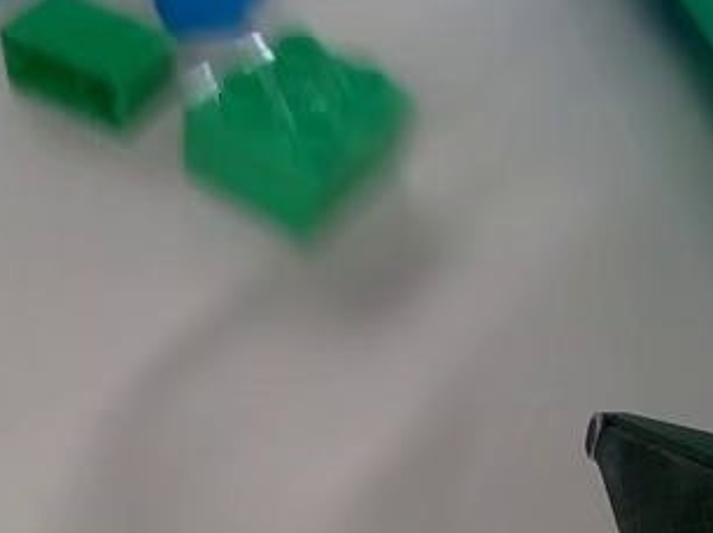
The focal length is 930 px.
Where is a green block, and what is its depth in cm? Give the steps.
Pixel: (82, 57)
Edge pixels: (8, 25), (161, 89)
Apparent size = √((161 − 8)² + (89 − 25)²) = 166 px
Real size ≈ 3.4 cm
Distance from the camera = focal length × real size ÷ apparent size = 930 × 3.4 ÷ 166 = 19.0 cm
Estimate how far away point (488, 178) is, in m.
0.184
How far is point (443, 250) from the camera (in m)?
0.173
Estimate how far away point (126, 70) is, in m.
0.184
